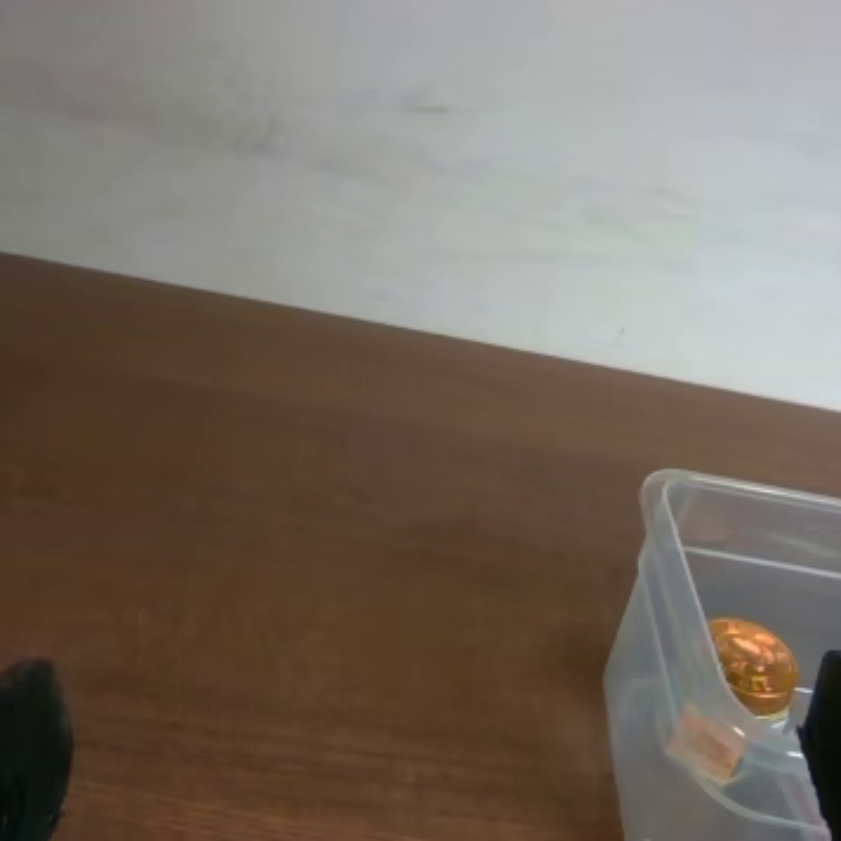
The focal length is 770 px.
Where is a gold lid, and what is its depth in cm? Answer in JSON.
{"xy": [759, 667], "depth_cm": 28.6}
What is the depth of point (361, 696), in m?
0.307
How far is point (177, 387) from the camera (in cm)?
48.9
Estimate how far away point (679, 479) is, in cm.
29.5
